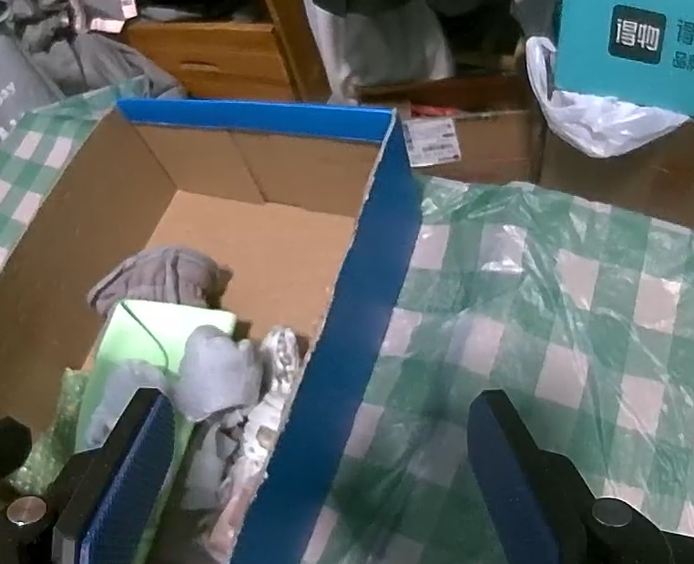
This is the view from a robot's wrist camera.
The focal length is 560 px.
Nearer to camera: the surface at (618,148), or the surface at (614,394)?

the surface at (614,394)

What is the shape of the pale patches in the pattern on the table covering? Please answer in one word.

Square

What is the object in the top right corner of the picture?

A teal box

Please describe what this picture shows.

An open cardboard box with blue outer sides holds a light green object, grey fabric bundles and crumpled plastic, and it stands on a green and white checked surface between the two jaws of a gripper.

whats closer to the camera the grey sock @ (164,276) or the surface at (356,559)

the surface at (356,559)

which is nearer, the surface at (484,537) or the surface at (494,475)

the surface at (494,475)

